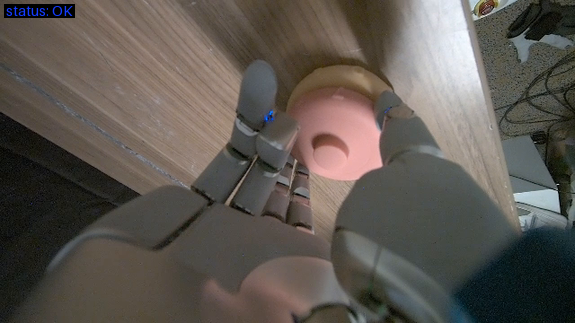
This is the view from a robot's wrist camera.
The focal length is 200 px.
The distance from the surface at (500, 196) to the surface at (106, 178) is 762 millimeters.
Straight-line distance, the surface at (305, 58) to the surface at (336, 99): 48 millimeters.
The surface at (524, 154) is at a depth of 959 millimeters.
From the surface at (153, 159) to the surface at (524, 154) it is 1490 millimeters.
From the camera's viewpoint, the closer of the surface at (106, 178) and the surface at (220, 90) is the surface at (220, 90).
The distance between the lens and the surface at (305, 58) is 148 millimeters.
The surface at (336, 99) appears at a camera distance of 122 millimeters.
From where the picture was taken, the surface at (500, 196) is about 185 millimeters away.
